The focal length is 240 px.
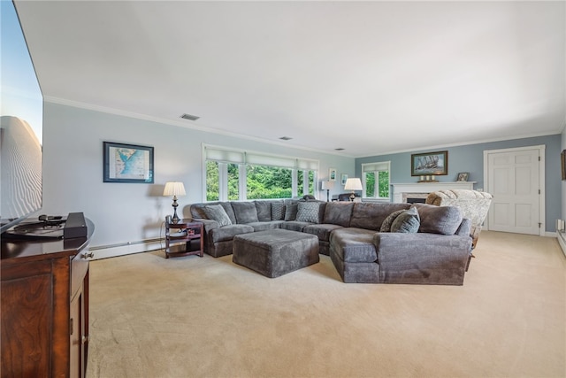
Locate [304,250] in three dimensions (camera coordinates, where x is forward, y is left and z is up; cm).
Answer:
(321, -29, -81)

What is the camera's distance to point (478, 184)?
621 cm

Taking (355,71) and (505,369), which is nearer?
(505,369)

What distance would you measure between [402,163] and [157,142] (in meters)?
6.92

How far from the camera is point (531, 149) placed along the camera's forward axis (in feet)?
18.0

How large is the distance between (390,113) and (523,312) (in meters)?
3.06

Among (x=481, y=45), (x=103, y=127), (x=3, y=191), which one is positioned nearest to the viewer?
(x=3, y=191)

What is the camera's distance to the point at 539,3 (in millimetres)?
1677

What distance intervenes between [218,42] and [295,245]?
2358mm

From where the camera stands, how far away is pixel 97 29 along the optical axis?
1.92 meters

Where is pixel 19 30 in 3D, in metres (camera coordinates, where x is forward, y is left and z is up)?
(1.13, 1.24, 0.74)

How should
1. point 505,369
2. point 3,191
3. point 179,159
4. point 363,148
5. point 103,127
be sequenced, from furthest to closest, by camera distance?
point 363,148 → point 179,159 → point 103,127 → point 505,369 → point 3,191

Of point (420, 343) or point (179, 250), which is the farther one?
point (179, 250)

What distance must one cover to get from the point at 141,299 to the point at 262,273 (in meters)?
1.28

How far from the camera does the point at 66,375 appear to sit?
0.77 m

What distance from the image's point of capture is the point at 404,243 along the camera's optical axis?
105 inches

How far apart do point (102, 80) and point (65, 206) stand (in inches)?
75.1

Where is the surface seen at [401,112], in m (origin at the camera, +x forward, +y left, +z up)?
(3.97, -1.95, 1.26)

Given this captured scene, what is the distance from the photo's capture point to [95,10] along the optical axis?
5.65 ft

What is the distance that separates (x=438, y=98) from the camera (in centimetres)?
335

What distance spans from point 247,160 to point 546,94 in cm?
498

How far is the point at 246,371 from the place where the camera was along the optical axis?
141 cm

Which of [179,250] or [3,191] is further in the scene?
[179,250]
